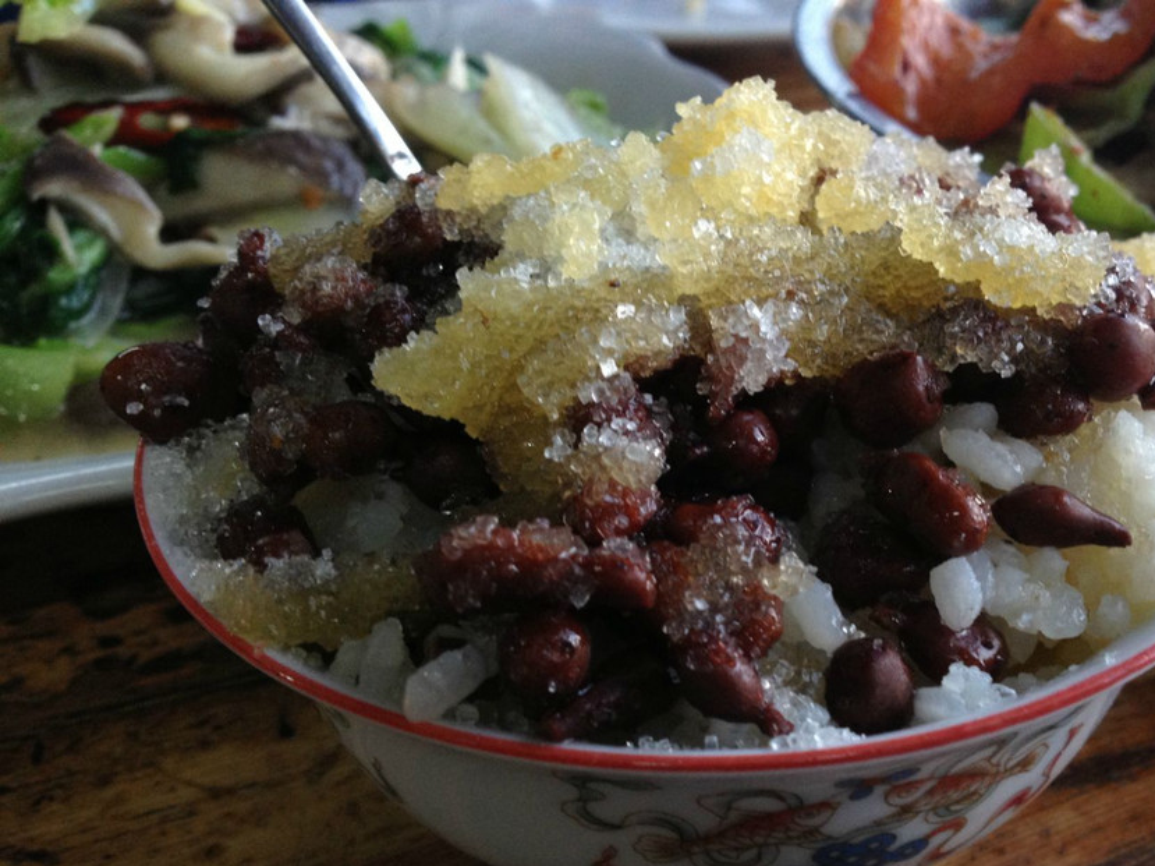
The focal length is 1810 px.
Between the red chili pepper at 149,119 and the bowl with food at 711,491, the greater distance from the camera belongs to the red chili pepper.
The spot at pixel 799,760 sits 0.159 m from the camera.
The distance between the lens and the spot at pixel 817,689 is 0.169 m.
The spot at pixel 269,331 appears at a camera distance of 0.181 m.
The scene depth at the spot at pixel 64,32 is 0.304 m.
The red chili pepper at 149,119 lies at a distance from the spot at pixel 269,331 of about 0.149 m.
Between the bowl with food at 711,491 and the spot at pixel 817,689, the distance is 0.022 m.
